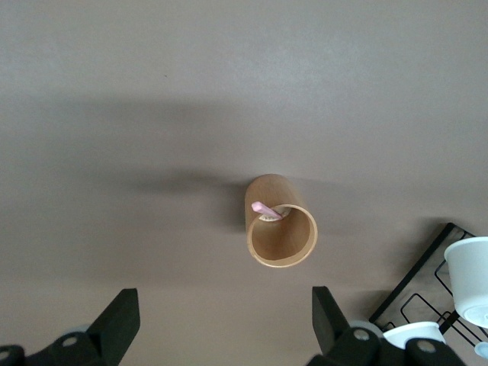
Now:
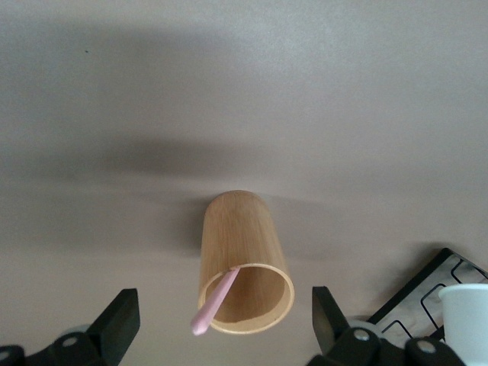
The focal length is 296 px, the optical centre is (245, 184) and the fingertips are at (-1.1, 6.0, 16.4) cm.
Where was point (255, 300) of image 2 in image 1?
[288, 245]
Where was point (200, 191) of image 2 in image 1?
[240, 178]
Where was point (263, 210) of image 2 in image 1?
[291, 185]
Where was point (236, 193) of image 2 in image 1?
[269, 174]
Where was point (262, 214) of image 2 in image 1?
[290, 186]
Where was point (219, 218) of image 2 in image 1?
[258, 188]
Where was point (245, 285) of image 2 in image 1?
[280, 234]
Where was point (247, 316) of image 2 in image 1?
[282, 256]
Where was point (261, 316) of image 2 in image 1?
[294, 255]
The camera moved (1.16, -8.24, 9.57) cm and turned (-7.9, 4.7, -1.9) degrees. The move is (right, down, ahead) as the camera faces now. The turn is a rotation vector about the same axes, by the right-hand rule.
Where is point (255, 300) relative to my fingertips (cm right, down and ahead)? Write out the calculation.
Match in image 1: (288, 245)
Lens distortion: small
With the camera's turn undone = (288, 245) rotated by (7.9, -4.7, 1.9) degrees = (262, 204)
Disparity in y = 204 - 300 = -96 px
Pixels from centre = 204 - 184 = 20 px
Depth = (focal length * move down - pixels from centre * move ahead) / disparity = (296 * (-8.24) - 20 * 9.57) / (-96) = (-2439.04 - 191.4) / (-96) = -2630.44 / (-96) = 27.4 cm
Right of the camera ~ 0.9 cm
Down from the camera ~ 10.9 cm
Offset = (right, down, depth) - fingertips = (0.9, 10.9, 27.4) - (-1.1, 6.0, 16.4) = (2.0, 4.9, 11.0) cm
Between the fingers? no
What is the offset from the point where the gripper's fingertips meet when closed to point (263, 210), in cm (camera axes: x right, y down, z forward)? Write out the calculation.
Match in image 1: (291, 185)
Lens distortion: small
With the camera's turn undone = (291, 185) rotated by (7.9, -4.7, 1.9) degrees = (267, 145)
Disparity in y = 145 - 210 = -65 px
Pixels from centre = 145 - 184 = -39 px
Depth = (focal length * move down - pixels from centre * move ahead) / disparity = (296 * (-8.24) - (-39) * 9.57) / (-65) = (-2439.04 - (-373.23)) / (-65) = -2065.81 / (-65) = 31.8 cm
Right of the camera = (x - centre x) * depth / focal length = (263 - 245) * 31.8 / 296 = 1.9 cm
Down from the camera = (y - centre y) * depth / focal length = (210 - 184) * 31.8 / 296 = 2.8 cm
Offset = (right, down, depth) - fingertips = (1.9, 2.8, 31.8) - (-1.1, 6.0, 16.4) = (3.0, -3.2, 15.4) cm
Between the fingers? no
